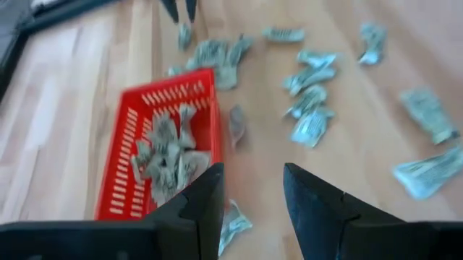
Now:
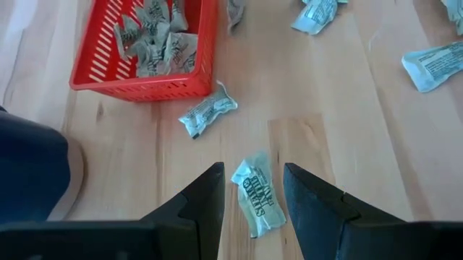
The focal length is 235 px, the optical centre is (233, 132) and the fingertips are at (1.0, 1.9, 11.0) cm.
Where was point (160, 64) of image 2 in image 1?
[175, 187]
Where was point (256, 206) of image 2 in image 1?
out of view
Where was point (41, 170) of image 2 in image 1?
out of view
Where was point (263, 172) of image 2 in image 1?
out of view
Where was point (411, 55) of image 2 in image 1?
[402, 167]
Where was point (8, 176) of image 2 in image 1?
out of view
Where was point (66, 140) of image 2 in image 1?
out of view
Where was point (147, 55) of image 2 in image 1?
[161, 177]
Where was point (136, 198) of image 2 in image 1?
out of view
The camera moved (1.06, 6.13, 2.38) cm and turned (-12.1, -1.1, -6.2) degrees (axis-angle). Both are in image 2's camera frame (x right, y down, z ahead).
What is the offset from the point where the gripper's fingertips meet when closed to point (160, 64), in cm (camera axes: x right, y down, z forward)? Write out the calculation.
Match in image 1: (175, 187)
Lens distortion: small
Corrected for the turn = (175, 187) rotated by (12.1, 1.1, 6.2) degrees = (178, 130)
Shift in y = 130 - 64 = 66 px
Pixels from centre = 130 - 132 = -2 px
Depth = (focal length * move down - pixels from centre * move ahead) / shift = (235 * 6.13 - (-2) * 2.38) / 66 = (1440.55 - (-4.76)) / 66 = 1445.31 / 66 = 21.9 cm
Right of the camera = (x - centre x) * depth / focal length = (160 - 233) * 21.9 / 235 = -6.8 cm
Down from the camera = (y - centre y) * depth / focal length = (64 - 132) * 21.9 / 235 = -6.3 cm
From the fingertips = (right, down, depth) - fingertips = (-6.8, -6.3, 21.9) - (1.0, 1.9, 11.0) = (-7.8, -8.2, 10.9) cm
Between the fingers? no
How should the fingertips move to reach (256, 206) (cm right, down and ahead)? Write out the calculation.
Match in image 1: out of view, so can't triangulate
Depth: about 17.1 cm
Right of the camera = (x - centre x) * depth / focal length = (256 - 233) * 17.1 / 235 = 1.7 cm
Down from the camera = (y - centre y) * depth / focal length = (206 - 132) * 17.1 / 235 = 5.4 cm
From the fingertips = (right, down, depth) - fingertips = (1.7, 5.4, 17.1) - (1.0, 1.9, 11.0) = (0.7, 3.5, 6.1) cm
Between the fingers? no
